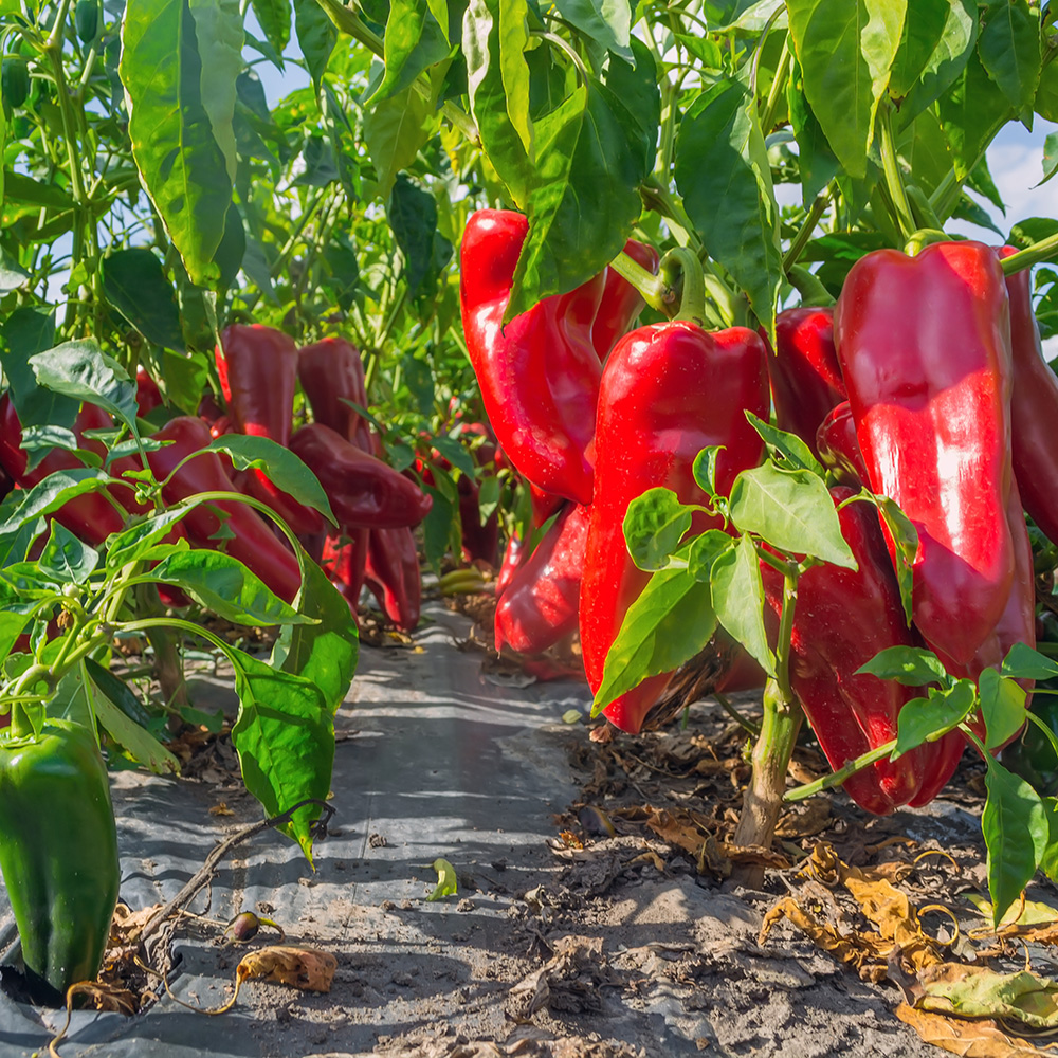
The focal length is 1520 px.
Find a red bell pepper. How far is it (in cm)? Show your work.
Location: (938, 422)
Edges: (913, 257), (967, 660)
Size in pixels = √((967 − 913)² + (660 − 257)²) = 407 px
Actual size ≈ 15.2 cm
Depth = focal length × actual size / size in pixels = 1520 × 15.2 / 407 = 56.8 cm
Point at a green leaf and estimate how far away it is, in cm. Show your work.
Location: (732, 190)
Edges: (709, 89), (768, 330)
Size in pixels = √((768 − 709)² + (330 − 89)²) = 248 px
Actual size ≈ 9.0 cm
Depth = focal length × actual size / size in pixels = 1520 × 9.0 / 248 = 55.2 cm
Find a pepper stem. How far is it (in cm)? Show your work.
Location: (690, 284)
Edges: (676, 247), (699, 326)
Size in pixels = √((699 − 676)² + (326 − 247)²) = 82 px
Actual size ≈ 3.4 cm
Depth = focal length × actual size / size in pixels = 1520 × 3.4 / 82 = 63.0 cm
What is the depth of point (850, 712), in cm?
64.2
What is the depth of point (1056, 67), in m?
0.636
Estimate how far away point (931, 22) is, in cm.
54.1
